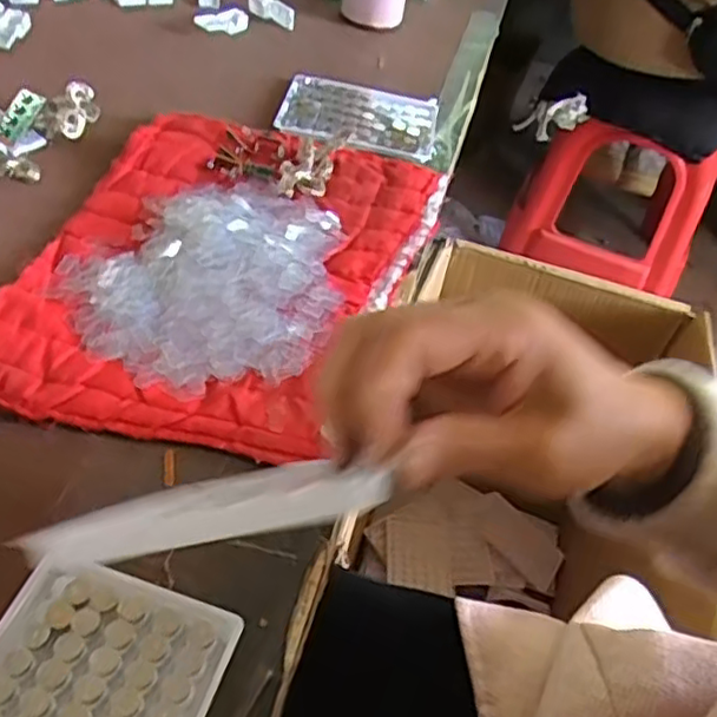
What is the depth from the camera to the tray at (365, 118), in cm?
62.5
